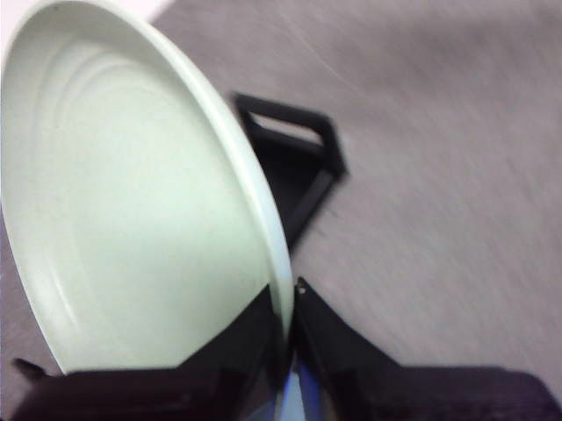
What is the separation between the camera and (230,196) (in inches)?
5.42

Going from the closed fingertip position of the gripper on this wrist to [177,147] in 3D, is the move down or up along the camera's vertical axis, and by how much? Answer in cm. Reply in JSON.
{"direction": "up", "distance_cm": 5.0}

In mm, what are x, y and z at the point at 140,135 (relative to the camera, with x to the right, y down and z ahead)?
(-59, -30, 159)

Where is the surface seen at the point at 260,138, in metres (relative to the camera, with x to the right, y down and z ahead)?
(-0.029, -0.077, 0.419)

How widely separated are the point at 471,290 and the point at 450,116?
18.6cm

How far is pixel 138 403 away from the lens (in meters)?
0.052

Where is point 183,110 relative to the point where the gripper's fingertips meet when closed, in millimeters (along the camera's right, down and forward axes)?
(-36, -62, 8)

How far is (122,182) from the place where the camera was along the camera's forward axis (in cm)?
17.4

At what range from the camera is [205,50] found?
2.018 feet

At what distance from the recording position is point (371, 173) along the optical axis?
39.5cm

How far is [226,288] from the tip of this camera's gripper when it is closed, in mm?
29

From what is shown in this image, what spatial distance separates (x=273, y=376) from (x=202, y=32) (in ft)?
2.132

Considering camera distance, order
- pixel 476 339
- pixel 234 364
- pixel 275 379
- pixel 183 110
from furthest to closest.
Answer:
1. pixel 476 339
2. pixel 183 110
3. pixel 275 379
4. pixel 234 364

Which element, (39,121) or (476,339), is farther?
(476,339)

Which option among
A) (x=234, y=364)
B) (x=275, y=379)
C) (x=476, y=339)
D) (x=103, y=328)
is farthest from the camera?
(x=476, y=339)

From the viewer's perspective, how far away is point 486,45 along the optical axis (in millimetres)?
439

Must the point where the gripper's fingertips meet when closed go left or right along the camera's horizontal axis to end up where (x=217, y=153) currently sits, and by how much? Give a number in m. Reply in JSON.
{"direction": "left", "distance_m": 0.024}

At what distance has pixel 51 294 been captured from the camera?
0.217m

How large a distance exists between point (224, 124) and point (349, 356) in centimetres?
6.4

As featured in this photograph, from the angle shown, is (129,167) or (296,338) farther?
(129,167)

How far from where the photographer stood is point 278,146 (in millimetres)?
407

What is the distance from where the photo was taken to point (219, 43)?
24.12 inches

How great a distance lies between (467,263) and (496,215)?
0.051 m

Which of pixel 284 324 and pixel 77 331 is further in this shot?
pixel 77 331

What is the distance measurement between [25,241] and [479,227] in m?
0.321

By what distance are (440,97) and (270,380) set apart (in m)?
0.396

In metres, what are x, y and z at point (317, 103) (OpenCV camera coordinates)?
(0.035, -0.127, 0.474)
